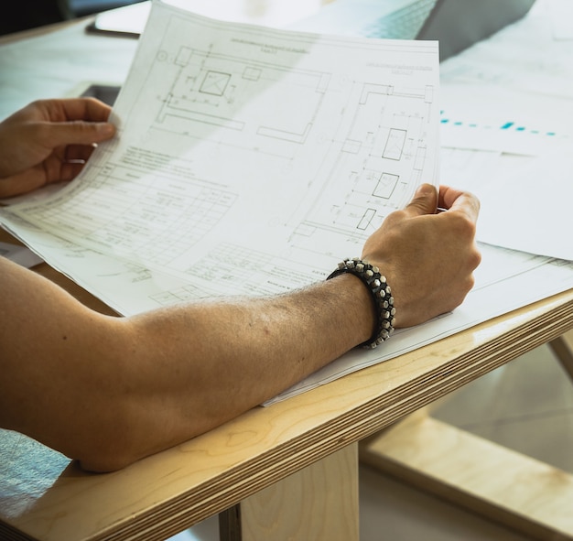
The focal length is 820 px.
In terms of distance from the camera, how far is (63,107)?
115 centimetres

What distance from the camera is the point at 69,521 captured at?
1.80ft

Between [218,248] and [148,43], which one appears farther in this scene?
[148,43]

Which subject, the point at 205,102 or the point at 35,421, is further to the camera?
the point at 205,102

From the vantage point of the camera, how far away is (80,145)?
1.13 metres

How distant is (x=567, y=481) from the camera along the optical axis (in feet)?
4.83

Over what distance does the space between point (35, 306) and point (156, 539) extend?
18cm

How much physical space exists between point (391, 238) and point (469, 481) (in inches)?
34.3

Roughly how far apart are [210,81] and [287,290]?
1.23 feet

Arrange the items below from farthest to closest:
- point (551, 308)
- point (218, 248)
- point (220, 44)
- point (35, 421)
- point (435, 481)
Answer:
point (435, 481), point (220, 44), point (218, 248), point (551, 308), point (35, 421)

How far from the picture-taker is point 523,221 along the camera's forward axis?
0.88m

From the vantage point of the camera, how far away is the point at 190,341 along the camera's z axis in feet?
2.05

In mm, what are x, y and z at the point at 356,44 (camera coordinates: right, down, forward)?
(80, -259, 933)

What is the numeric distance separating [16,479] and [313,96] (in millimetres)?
539

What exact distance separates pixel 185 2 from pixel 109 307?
1.24 m

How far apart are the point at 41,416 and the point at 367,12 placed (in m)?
1.27

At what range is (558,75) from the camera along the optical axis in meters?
1.31

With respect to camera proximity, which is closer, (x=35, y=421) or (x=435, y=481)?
(x=35, y=421)

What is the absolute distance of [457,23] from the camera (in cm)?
142

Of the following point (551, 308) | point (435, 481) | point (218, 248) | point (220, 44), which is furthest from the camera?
point (435, 481)

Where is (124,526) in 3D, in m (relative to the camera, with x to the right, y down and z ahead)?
(-0.11, 0.17, 0.54)

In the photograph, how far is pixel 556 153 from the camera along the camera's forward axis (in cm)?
102

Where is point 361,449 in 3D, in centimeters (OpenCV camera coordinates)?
(15, 36, 163)
